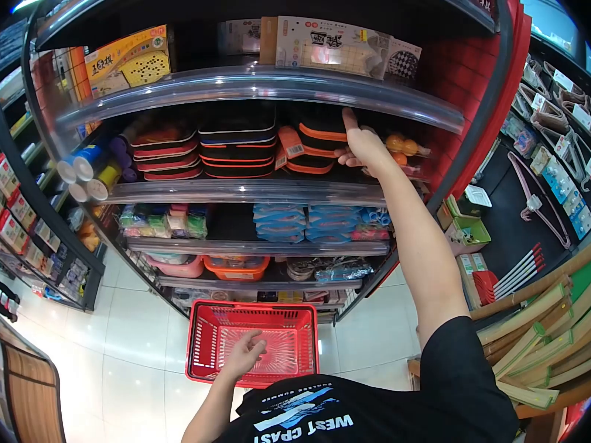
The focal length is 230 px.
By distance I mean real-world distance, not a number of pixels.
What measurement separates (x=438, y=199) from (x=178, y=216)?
0.703 m

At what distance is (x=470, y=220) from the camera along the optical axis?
5.284ft

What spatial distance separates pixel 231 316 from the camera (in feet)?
2.874

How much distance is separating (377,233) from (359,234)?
72 mm

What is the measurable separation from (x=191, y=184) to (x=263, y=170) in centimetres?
18.4

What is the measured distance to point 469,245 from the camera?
55.45 inches

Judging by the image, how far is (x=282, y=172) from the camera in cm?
51.5

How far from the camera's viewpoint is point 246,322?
2.942 feet

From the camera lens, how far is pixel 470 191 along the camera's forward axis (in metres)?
1.530

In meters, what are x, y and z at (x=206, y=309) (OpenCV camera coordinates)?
(-0.340, 0.338, 0.779)

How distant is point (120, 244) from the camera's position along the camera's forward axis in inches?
25.30

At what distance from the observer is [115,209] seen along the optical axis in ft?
1.915

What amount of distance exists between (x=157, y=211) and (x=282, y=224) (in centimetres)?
37.8

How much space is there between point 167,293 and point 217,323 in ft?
1.042

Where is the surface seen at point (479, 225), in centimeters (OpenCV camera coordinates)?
(168.3, 2.4, 156.6)

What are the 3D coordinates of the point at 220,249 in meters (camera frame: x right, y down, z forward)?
(-0.249, 0.093, 0.724)

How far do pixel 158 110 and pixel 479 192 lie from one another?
228.9 cm

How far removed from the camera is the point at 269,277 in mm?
937
